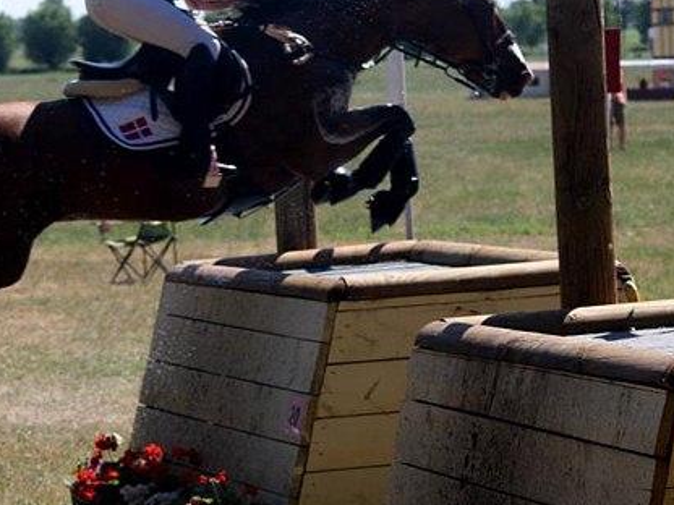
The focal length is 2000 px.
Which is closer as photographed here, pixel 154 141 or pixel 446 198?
pixel 154 141

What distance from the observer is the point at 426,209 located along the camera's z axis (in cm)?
2279

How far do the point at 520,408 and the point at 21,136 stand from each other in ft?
9.66

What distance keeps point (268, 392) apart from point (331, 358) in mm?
408

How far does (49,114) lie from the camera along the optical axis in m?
7.24

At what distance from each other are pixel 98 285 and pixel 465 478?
1186 centimetres

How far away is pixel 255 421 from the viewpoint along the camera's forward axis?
702 cm

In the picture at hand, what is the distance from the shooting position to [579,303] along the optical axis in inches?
222

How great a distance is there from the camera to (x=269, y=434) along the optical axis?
6.92 metres

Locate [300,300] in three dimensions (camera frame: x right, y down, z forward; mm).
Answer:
(-124, 162, 6770)

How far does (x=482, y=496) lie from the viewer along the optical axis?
4983 millimetres

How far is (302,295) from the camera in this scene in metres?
6.76

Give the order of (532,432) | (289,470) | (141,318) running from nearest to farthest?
(532,432) → (289,470) → (141,318)

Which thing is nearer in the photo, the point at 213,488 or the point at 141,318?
the point at 213,488

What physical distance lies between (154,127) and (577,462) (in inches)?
125

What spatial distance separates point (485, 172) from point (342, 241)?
9.62m

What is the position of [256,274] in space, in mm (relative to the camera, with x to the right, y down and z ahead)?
(-288, 79, 7180)

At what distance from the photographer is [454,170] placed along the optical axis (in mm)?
29319

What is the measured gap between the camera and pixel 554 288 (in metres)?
6.80

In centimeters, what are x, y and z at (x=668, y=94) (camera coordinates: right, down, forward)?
(878, -419, 5283)

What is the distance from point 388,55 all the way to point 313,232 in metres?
0.96

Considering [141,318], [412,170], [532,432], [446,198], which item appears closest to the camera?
[532,432]

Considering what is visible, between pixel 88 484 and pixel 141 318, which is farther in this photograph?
pixel 141 318
